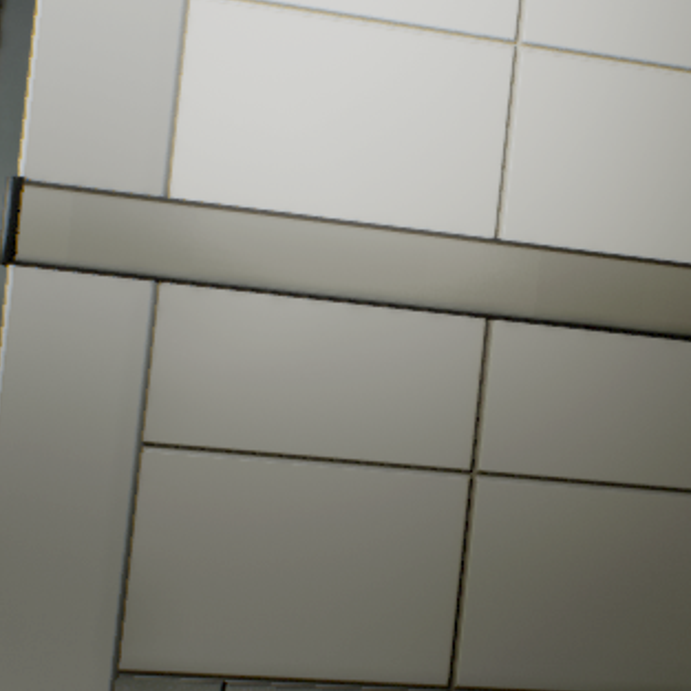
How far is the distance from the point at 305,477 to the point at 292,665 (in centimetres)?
42

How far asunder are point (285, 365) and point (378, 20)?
809 mm

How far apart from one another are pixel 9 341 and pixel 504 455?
3.58 feet

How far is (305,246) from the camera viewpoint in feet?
5.21

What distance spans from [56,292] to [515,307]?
3.23 feet

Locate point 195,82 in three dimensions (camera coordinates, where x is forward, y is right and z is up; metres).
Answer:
(1.66, -0.31, 0.58)

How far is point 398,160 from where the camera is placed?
64.2 inches

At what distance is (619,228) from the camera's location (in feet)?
5.22

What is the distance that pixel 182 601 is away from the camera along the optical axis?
5.38 feet

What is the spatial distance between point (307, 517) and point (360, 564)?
16 centimetres

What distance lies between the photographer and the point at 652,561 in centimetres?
157

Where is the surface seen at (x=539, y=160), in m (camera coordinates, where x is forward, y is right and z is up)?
(1.61, 0.46, 0.43)

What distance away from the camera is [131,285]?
163 cm

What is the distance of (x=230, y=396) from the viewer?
164cm

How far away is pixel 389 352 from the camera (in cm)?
162

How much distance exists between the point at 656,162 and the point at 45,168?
136 centimetres

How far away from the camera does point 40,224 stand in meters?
1.63

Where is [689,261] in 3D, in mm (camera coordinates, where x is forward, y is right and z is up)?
(1576, 827, 201)
